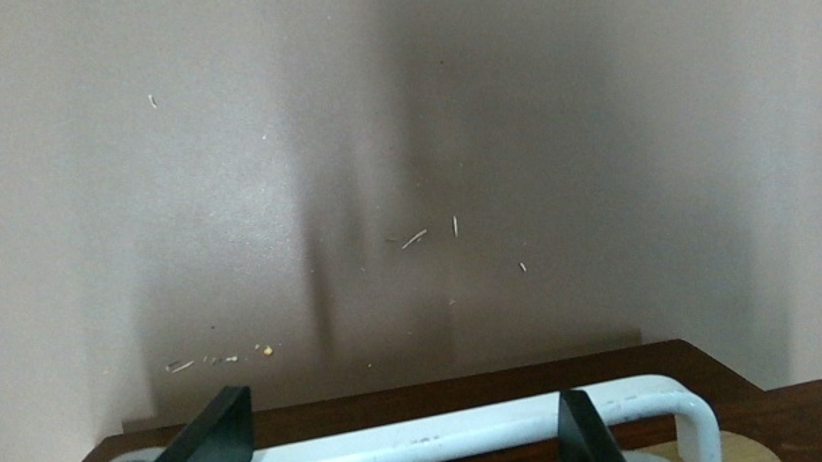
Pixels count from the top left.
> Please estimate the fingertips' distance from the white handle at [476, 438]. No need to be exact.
1 inch.
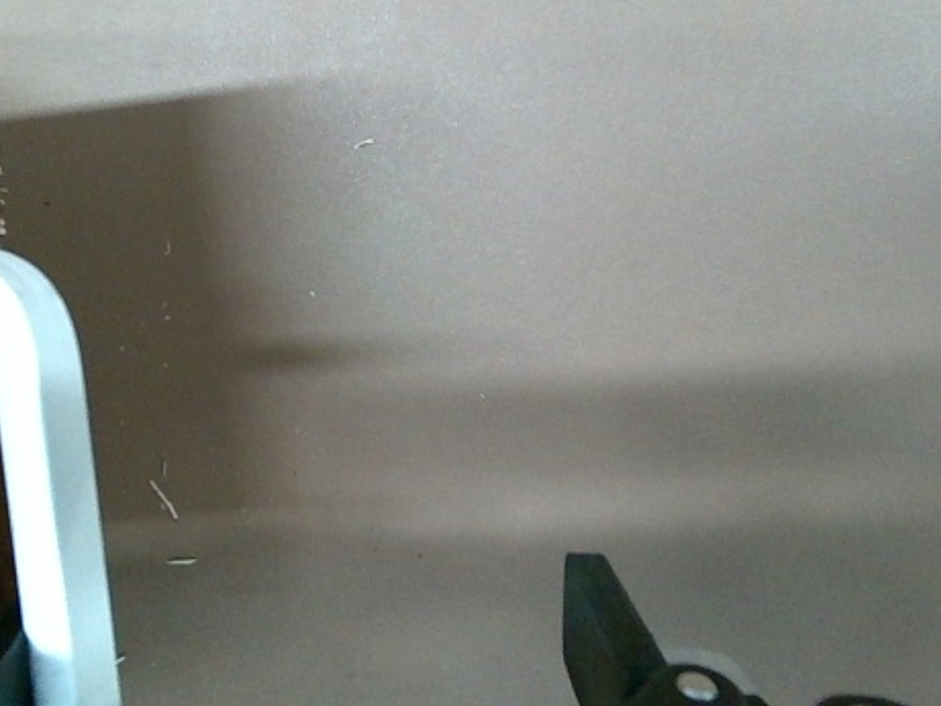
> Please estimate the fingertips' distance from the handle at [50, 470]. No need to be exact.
3 inches.
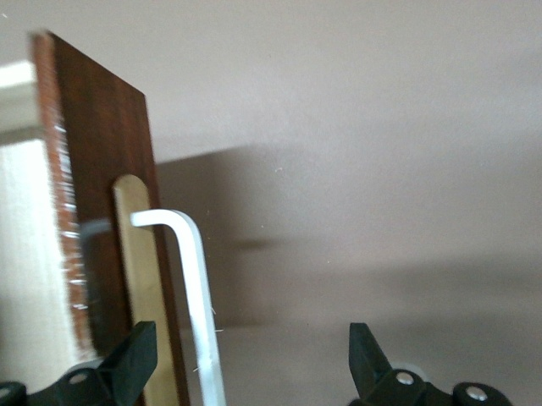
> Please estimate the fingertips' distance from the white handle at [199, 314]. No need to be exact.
1 inch.
